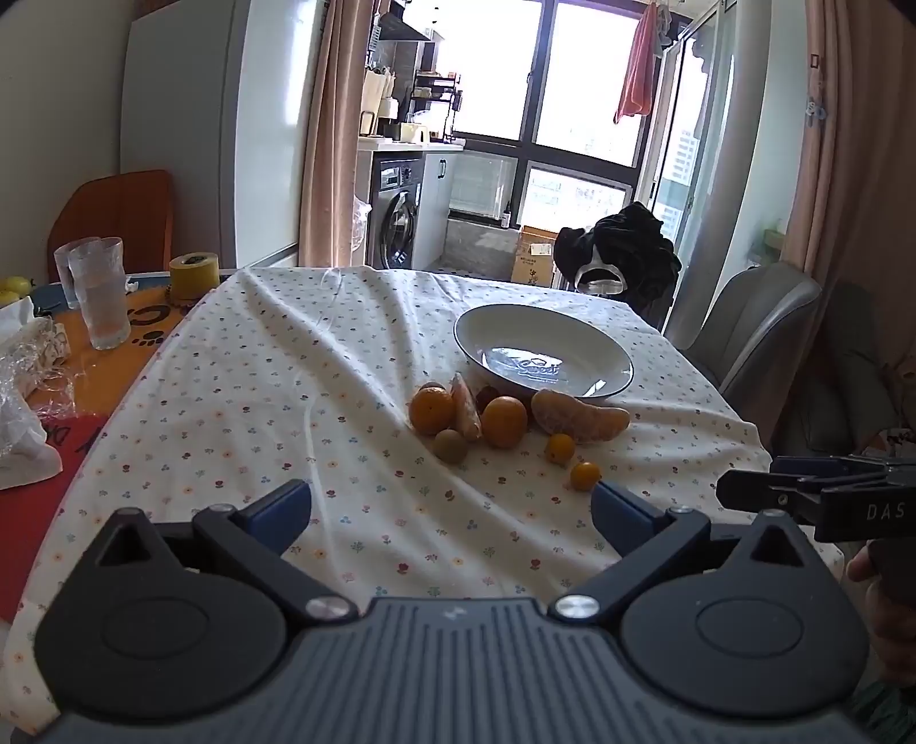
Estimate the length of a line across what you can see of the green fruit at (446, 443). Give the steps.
Real size ≈ 2.9 cm
Endpoints: (437, 434), (463, 460)
Size in pixels = √((463 - 437)² + (460 - 434)²) = 37 px
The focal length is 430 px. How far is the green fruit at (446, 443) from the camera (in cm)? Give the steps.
Distance = focal length × real size / size in pixels = 430 × 2.9 / 37 = 33.7 cm
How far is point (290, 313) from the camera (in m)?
0.489
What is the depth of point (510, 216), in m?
2.856
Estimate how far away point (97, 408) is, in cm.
30.3
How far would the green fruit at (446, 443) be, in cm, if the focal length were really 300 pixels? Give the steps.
Distance = focal length × real size / size in pixels = 300 × 2.9 / 37 = 23.5 cm
